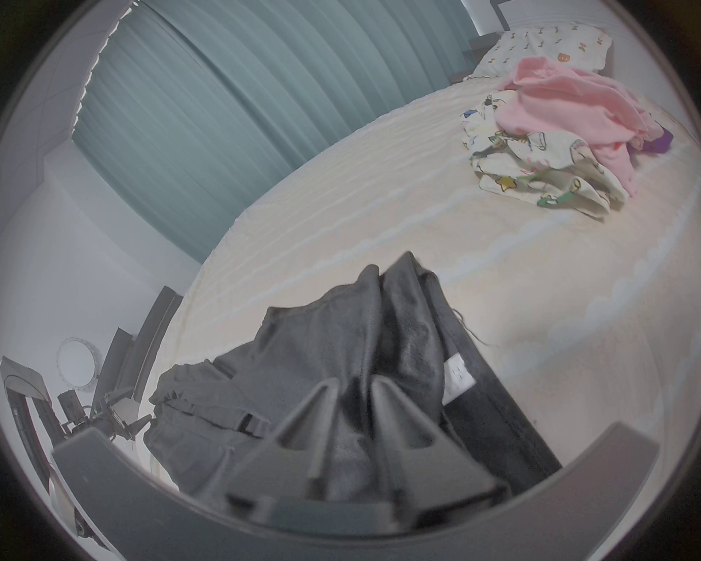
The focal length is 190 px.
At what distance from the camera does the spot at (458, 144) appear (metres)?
0.225
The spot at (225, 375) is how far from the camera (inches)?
7.5
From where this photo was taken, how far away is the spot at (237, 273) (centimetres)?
40.5
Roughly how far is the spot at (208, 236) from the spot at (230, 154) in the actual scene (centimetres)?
97.9
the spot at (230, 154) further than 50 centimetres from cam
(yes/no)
yes
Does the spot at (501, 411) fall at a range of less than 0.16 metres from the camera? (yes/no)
yes
